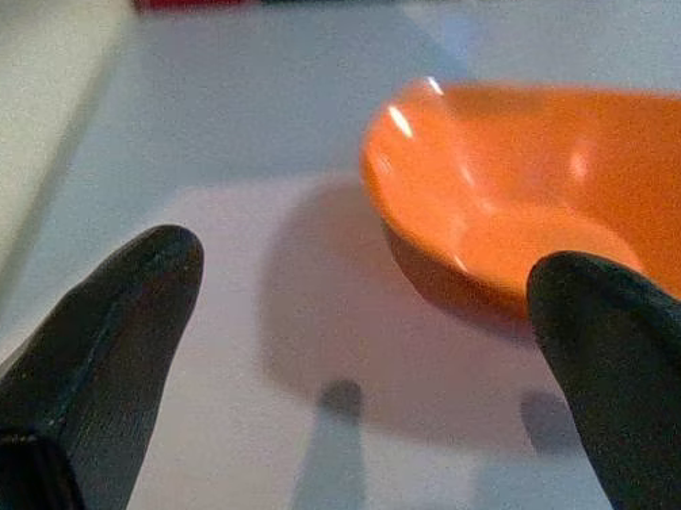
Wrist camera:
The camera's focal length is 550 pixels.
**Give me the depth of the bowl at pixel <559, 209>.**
Roughly 0.308 m

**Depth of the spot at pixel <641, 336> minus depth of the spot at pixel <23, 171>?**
Roughly -0.244 m

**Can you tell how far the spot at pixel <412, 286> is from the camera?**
Roughly 0.282 m

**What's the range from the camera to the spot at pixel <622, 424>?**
Roughly 0.079 m

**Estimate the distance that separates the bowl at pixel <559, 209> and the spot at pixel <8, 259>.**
Roughly 0.302 m

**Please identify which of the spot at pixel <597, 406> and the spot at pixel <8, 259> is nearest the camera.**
The spot at pixel <597, 406>

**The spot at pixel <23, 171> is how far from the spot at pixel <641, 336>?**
Roughly 0.340 m

